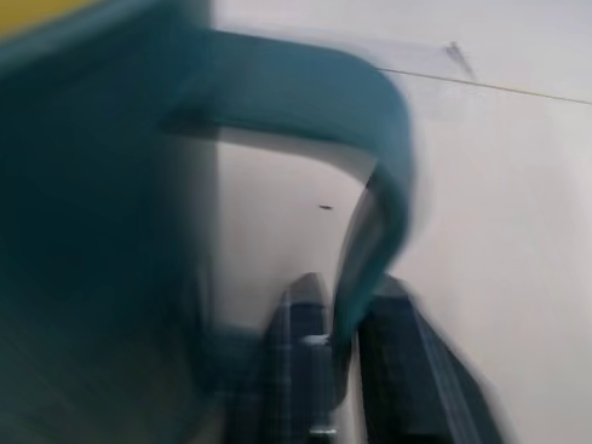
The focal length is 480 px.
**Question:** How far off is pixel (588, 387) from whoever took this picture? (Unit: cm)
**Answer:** Around 12.4 centimetres

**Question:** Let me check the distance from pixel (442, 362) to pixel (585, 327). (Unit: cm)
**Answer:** Around 9.0 centimetres

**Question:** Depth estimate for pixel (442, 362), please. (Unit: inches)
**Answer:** Around 2.7 inches

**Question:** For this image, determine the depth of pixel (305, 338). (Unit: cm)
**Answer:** Around 6.9 centimetres

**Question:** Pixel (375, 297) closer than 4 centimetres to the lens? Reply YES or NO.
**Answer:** NO

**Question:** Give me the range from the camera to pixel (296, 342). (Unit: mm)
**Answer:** Around 68 millimetres

